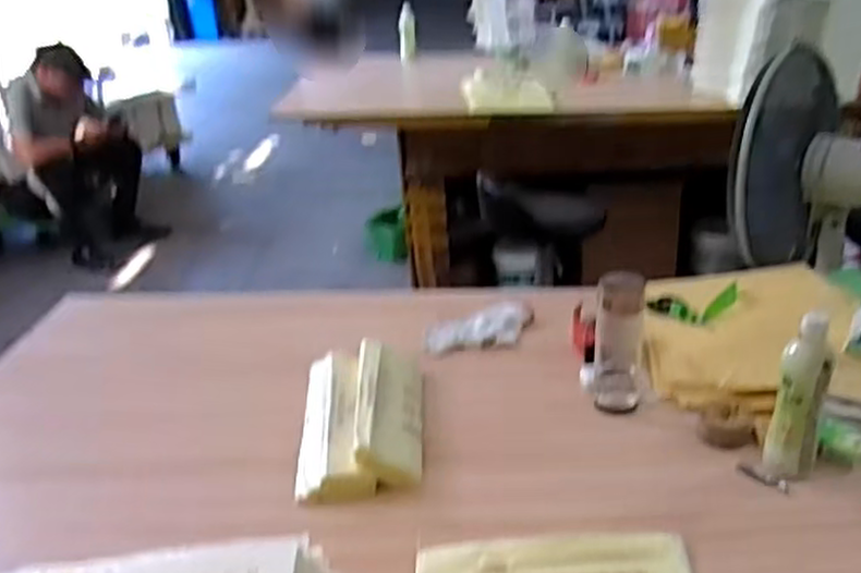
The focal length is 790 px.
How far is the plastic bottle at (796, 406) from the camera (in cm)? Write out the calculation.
Endpoints: (815, 310), (783, 480)
True size ≈ 21.0 cm
Apparent size = √((815 − 783)² + (480 − 310)²) = 173 px
Distance = focal length × true size ÷ apparent size = 790 × 21.0 ÷ 173 = 95.9 cm
